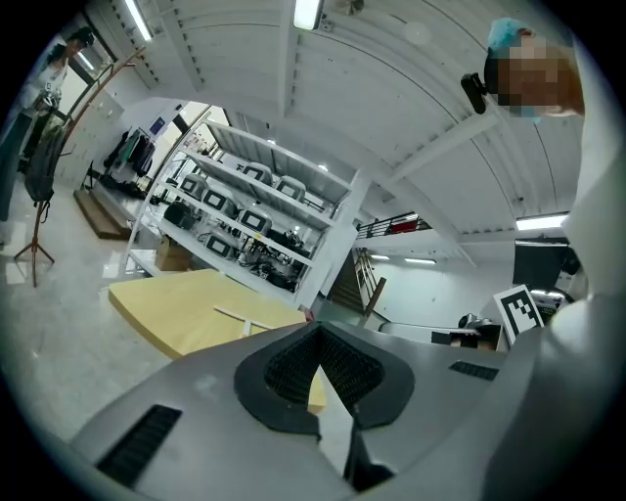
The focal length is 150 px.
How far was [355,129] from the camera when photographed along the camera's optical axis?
1718mm

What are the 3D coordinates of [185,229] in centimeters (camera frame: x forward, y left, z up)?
(140.2, 156.3, 25.4)

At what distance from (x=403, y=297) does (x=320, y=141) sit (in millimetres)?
5370

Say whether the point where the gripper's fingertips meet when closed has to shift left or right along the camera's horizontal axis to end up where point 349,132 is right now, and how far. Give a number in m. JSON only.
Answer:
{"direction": "right", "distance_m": 0.459}

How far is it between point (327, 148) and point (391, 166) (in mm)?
1063

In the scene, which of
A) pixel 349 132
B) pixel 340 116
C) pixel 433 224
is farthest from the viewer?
pixel 433 224

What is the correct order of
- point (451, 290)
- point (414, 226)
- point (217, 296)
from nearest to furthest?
point (217, 296), point (451, 290), point (414, 226)

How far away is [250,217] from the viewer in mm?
1368

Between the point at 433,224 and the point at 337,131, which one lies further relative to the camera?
the point at 433,224

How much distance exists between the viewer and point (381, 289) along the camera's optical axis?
4360 mm

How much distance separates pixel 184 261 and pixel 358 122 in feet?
9.15

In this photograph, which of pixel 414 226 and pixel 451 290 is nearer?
pixel 451 290

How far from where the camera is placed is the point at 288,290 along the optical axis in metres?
1.60

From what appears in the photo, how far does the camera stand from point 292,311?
30.16 inches

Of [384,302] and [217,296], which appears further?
[384,302]

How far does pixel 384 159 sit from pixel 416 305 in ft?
14.65

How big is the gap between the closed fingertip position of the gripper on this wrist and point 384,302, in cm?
636.7

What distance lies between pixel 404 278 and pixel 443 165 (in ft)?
15.17

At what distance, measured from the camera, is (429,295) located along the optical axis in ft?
12.78

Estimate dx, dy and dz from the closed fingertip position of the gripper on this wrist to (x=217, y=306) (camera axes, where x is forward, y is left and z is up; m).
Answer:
(0.311, 0.340, -0.132)

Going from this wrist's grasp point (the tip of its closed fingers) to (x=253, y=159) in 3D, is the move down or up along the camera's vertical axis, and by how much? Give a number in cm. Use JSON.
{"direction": "up", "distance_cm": 124.7}

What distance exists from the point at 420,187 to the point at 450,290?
325.2 cm

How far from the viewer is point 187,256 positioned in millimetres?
1388

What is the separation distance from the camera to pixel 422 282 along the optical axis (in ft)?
14.37

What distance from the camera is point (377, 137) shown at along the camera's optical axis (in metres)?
1.68

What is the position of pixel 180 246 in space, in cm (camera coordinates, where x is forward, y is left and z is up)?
(124.2, 145.5, 5.1)

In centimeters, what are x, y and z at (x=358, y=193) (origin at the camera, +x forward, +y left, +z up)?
(191.0, -55.6, 78.8)
